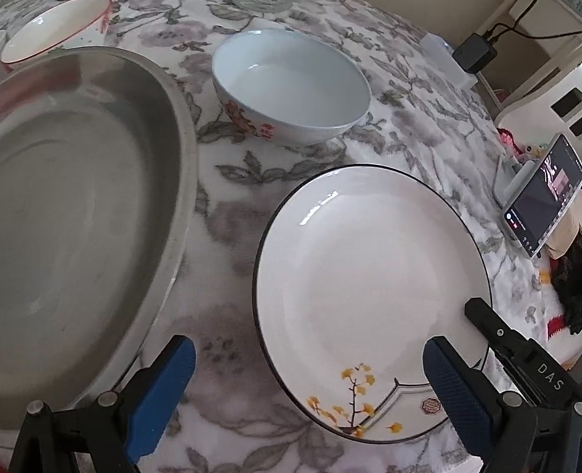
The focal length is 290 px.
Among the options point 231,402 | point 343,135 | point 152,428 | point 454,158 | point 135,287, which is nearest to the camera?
point 152,428

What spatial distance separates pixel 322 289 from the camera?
175 mm

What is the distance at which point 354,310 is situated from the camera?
17.6 cm

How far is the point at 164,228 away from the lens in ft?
0.36

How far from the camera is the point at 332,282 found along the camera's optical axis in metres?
0.18

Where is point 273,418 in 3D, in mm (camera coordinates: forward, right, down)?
(143, -12, 105)

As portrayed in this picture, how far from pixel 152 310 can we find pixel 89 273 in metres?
0.06

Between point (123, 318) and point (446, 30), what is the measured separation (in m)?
0.73

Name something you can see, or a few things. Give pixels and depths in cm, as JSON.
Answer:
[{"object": "black-rimmed white ceramic plate", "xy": [368, 274], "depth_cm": 18.8}, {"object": "pale blue bowl", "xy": [291, 85], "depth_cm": 20.8}]

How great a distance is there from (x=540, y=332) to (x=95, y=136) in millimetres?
474

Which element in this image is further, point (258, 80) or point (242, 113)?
point (258, 80)

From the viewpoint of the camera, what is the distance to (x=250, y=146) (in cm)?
20.4

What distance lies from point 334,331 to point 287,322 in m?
0.03

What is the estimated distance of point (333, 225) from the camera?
0.19 meters

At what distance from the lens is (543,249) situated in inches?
12.08

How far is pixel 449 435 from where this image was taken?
0.17 meters

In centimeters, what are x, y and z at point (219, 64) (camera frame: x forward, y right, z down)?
(16.6, -4.9, -11.7)

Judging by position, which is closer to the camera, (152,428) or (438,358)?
(152,428)
